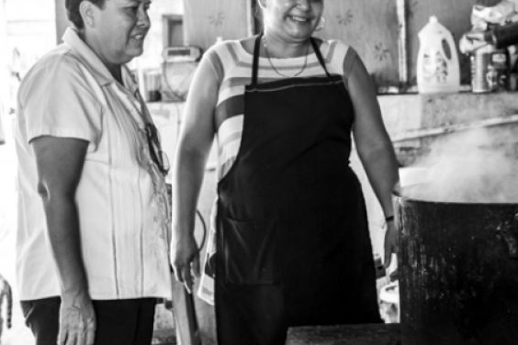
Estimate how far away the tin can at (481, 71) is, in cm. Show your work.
Edges: (480, 50), (480, 93)
Physical size ≈ 29.3 cm
Size in pixels = 93 - 50 = 43 px
Focal length ≈ 850 px
Distance from the camera = focal length * physical size / size in pixels = 850 * 29.3 / 43 = 579.2 cm
